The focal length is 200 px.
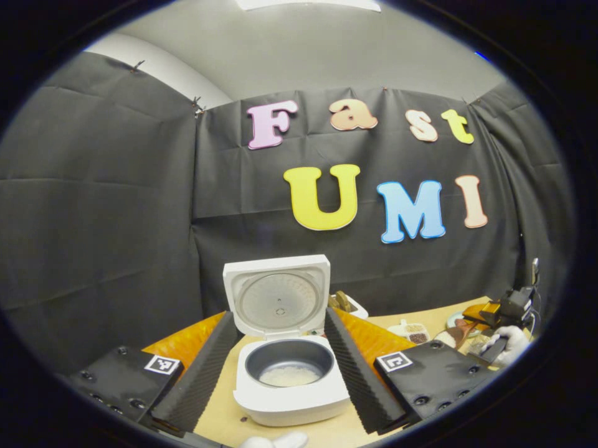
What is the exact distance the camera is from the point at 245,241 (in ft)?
3.149

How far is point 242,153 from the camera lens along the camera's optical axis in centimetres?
100.1

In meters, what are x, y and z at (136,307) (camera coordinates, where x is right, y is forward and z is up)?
(-0.629, 0.523, -0.379)

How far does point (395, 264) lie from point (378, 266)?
0.093 m

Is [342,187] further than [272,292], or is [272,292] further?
[342,187]

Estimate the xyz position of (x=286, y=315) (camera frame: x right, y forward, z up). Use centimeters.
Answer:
(-2.9, 48.3, -28.1)

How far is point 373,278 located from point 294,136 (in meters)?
0.909

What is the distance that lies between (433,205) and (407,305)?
59.8 centimetres

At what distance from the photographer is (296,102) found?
0.971 m

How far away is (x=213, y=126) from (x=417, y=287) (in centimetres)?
159.3

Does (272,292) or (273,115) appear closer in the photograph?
(272,292)

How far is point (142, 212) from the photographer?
657mm

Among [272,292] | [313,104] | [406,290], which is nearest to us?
[272,292]

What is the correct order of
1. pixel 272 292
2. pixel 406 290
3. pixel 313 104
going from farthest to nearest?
pixel 313 104
pixel 406 290
pixel 272 292

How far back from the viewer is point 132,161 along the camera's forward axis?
23.29 inches

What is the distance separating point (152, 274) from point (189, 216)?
1.430ft

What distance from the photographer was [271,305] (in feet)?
1.534

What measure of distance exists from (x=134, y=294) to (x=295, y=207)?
84.2 centimetres

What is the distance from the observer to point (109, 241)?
470mm

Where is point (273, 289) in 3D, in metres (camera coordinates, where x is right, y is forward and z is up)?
(-0.060, 0.454, -0.181)

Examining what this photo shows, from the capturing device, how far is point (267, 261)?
448 millimetres

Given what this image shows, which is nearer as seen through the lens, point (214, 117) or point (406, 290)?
point (406, 290)

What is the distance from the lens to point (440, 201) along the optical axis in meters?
0.839
